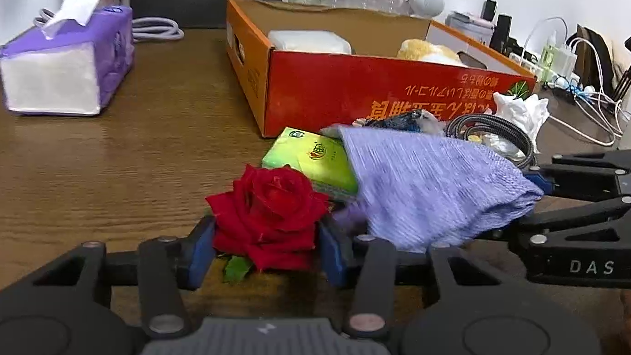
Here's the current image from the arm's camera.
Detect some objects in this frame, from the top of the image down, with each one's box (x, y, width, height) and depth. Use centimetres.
- crumpled white tissue: [493, 92, 56, 61], 25.8 cm
- black coiled cable: [445, 114, 90, 55], 27.8 cm
- green tissue pack: [262, 127, 95, 73], 21.4 cm

